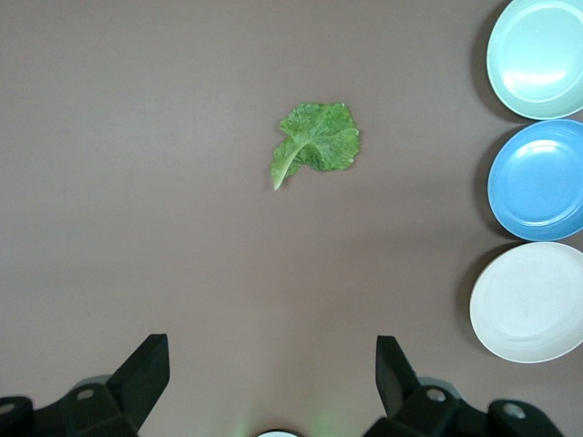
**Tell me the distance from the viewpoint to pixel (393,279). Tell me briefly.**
Its depth is about 63.1 centimeters.

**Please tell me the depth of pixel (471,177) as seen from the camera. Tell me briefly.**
The depth is 59.1 centimeters.

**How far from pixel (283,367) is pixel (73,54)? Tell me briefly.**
It comes to 65.6 centimeters.

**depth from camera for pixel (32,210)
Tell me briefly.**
Somewhere near 62.4 centimeters.

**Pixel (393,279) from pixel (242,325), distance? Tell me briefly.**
The distance is about 28.8 centimeters.

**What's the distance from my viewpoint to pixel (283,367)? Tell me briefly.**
67.1 centimeters.

